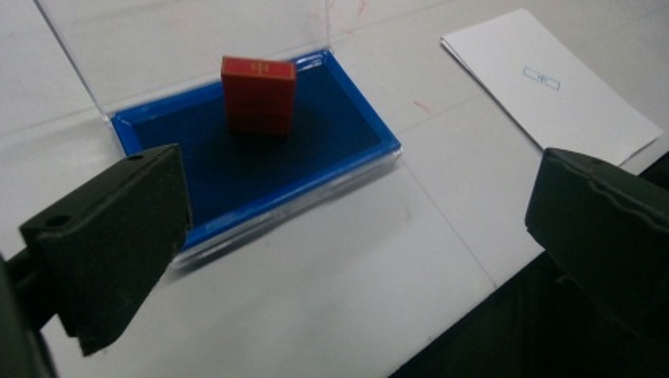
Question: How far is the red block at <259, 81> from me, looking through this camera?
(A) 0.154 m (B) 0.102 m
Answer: A

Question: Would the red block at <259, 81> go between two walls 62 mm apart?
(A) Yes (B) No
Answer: A

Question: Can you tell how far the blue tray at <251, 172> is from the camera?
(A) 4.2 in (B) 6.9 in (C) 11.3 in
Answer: B

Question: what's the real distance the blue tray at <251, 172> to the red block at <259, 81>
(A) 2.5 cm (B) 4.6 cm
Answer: B

